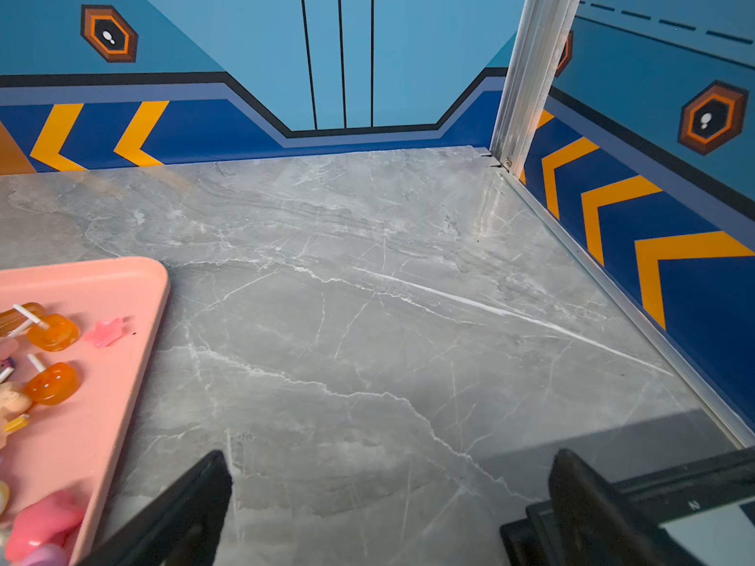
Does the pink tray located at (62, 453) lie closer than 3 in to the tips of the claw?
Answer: No
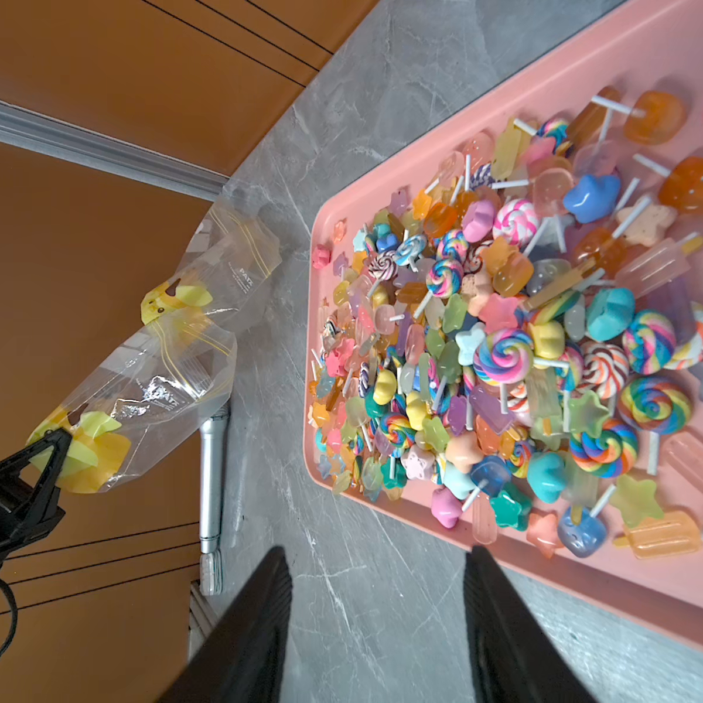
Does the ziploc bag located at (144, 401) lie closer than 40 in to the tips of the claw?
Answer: Yes
